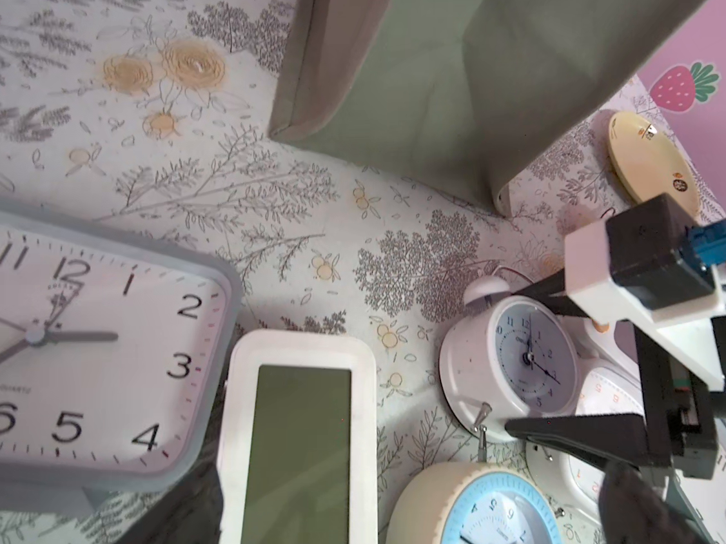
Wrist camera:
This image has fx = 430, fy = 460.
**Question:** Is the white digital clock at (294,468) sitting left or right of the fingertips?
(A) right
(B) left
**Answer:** B

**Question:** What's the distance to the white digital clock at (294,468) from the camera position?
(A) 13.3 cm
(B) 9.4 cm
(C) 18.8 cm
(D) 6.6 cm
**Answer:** C

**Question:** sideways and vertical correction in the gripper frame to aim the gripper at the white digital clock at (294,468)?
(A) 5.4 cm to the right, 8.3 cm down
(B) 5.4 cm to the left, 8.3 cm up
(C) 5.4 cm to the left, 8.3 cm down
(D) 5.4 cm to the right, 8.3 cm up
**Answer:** C

